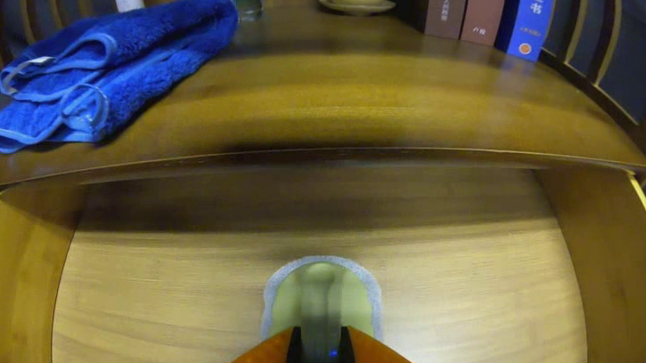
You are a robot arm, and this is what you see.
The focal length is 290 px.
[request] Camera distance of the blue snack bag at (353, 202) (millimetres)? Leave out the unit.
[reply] Not in frame
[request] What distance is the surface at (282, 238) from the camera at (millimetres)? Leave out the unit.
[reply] 199
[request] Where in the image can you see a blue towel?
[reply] (110, 70)
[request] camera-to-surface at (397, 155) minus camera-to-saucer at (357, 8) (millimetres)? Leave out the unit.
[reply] -151
